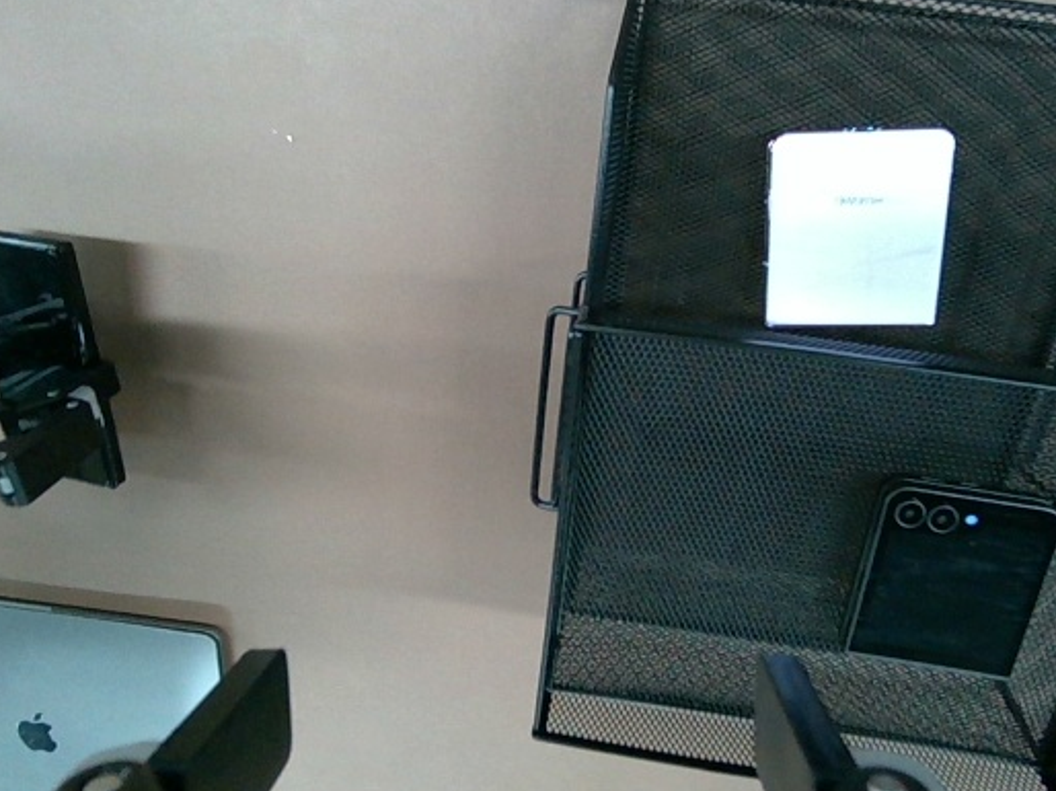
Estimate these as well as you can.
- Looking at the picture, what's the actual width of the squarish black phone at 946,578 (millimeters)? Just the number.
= 70
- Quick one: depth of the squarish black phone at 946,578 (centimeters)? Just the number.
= 33.3
